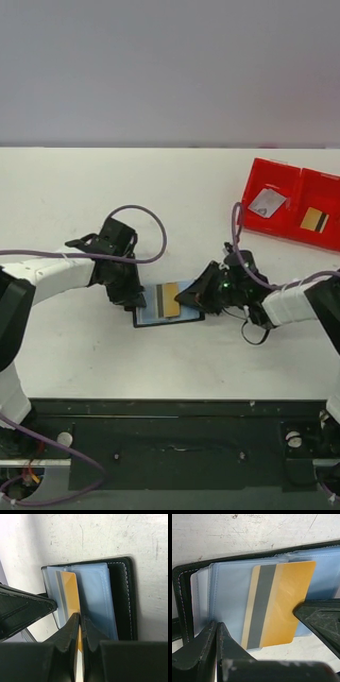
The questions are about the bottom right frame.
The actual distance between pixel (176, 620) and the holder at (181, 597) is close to 2.2 cm.
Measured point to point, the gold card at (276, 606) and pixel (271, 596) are 1.2 cm apart.
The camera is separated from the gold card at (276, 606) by 16.3 cm.
